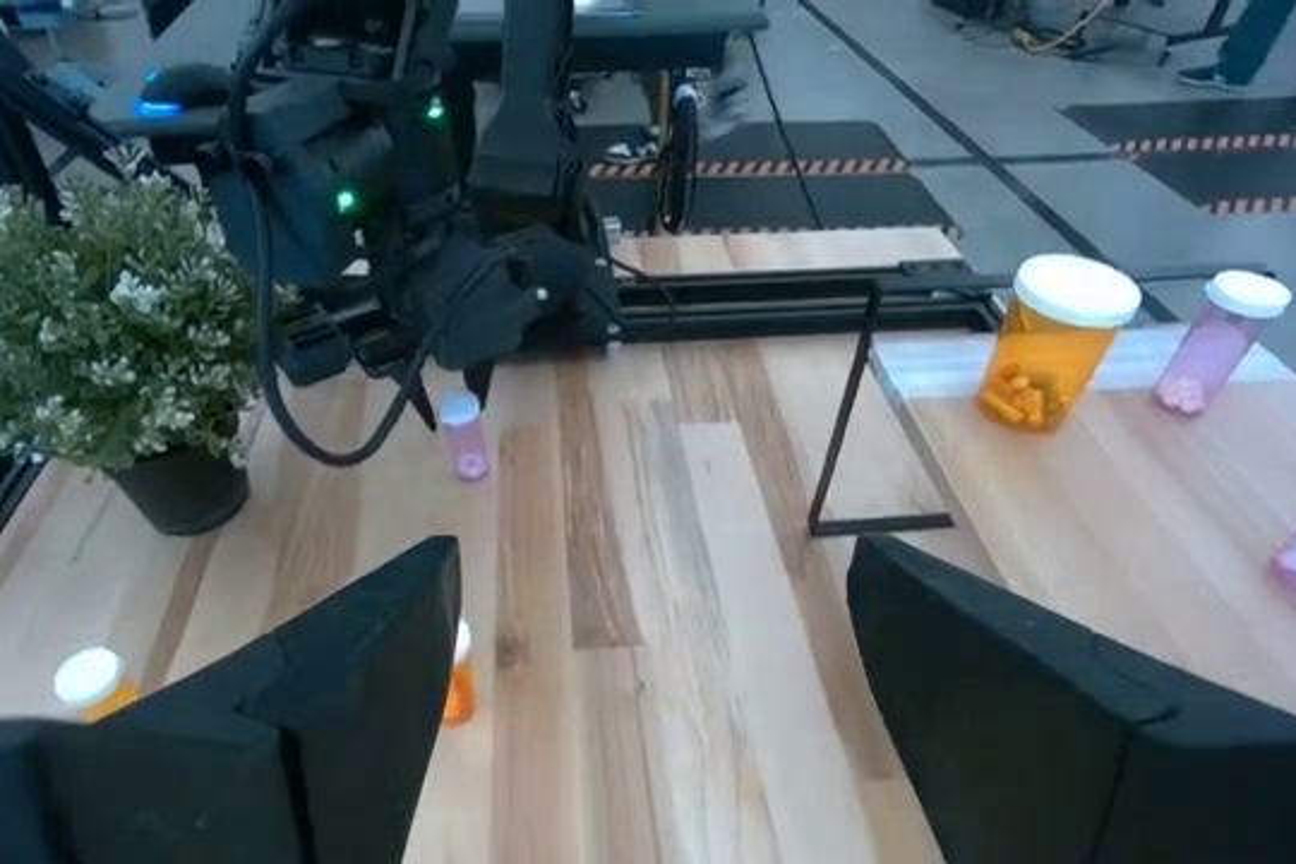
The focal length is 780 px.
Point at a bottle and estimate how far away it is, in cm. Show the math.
Position in the image: (1244, 296)
Opposite edges: (1192, 322), (1239, 360)
Size in pixels = √((1239 − 1192)² + (360 − 322)²) = 60 px
Physical size ≈ 2.5 cm
Depth = focal length × physical size / size in pixels = 780 × 2.5 / 60 = 32.5 cm
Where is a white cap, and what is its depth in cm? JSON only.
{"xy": [1074, 289], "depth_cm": 31.4}
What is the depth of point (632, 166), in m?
2.814
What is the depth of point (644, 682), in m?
0.416
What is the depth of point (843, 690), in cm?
41.3
